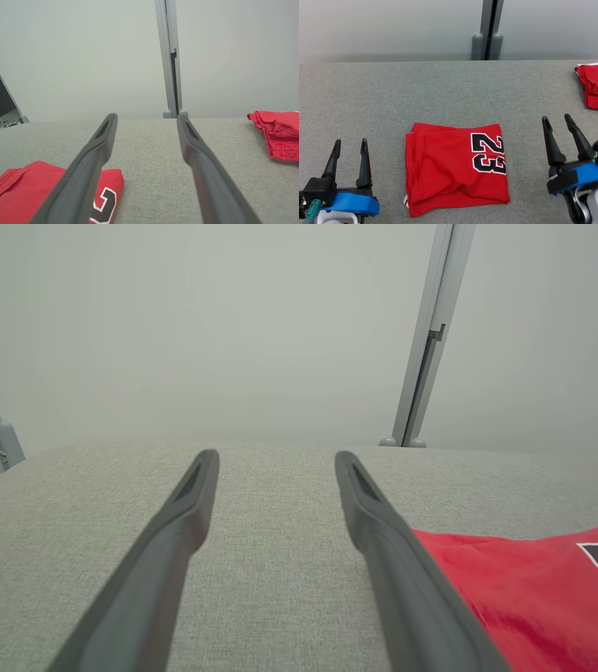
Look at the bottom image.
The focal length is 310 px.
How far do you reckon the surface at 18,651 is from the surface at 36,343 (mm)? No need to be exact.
737 mm.

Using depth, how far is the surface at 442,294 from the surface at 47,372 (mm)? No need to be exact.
901 mm.

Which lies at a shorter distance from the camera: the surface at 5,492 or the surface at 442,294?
The surface at 5,492.

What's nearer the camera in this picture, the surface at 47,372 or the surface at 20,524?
The surface at 20,524.

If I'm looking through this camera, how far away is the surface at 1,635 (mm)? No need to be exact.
180 mm.

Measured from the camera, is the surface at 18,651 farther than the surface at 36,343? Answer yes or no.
No.

